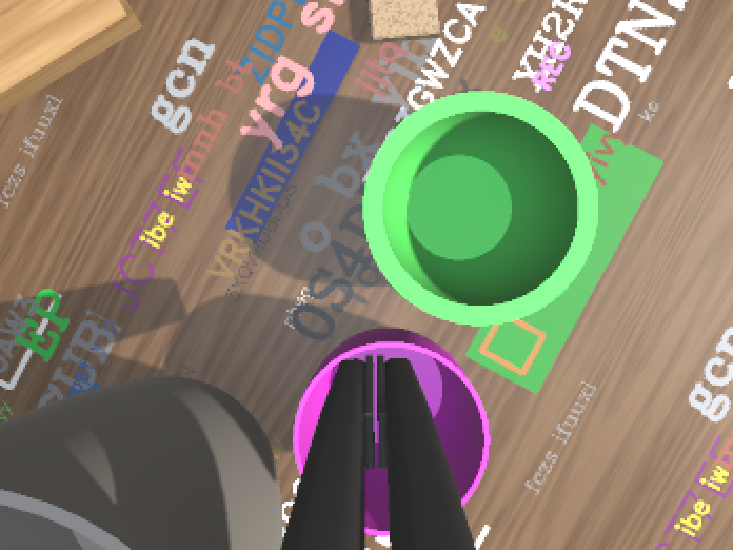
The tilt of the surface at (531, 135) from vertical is 5°.
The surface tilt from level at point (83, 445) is 87°.
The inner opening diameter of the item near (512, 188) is 0.046 m.
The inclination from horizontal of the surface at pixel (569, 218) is 86°.
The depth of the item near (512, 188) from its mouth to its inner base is 0.042 m.
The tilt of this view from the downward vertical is 6°.
